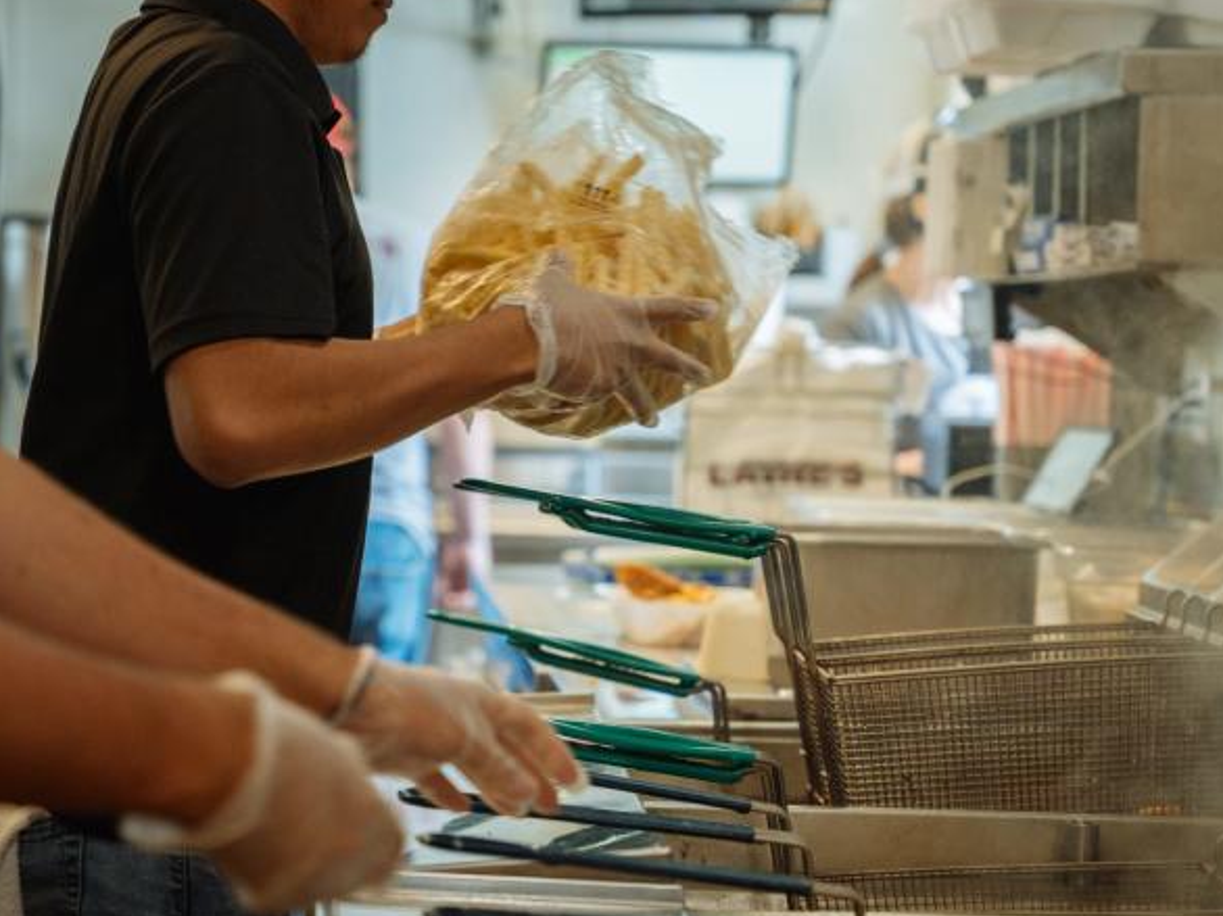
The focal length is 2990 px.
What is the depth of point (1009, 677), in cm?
203.1
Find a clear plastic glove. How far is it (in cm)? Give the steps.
Location: (289, 814)
Endpoints: (124, 821), (397, 818)
Size in the image = √((397 − 124)² + (821 − 818)²) = 273 px
True size ≈ 11.8 cm
Depth = focal length × true size ÷ size in the image = 2990 × 11.8 ÷ 273 = 129.2 cm
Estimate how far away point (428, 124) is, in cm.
570.3
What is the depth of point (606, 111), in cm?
199.1
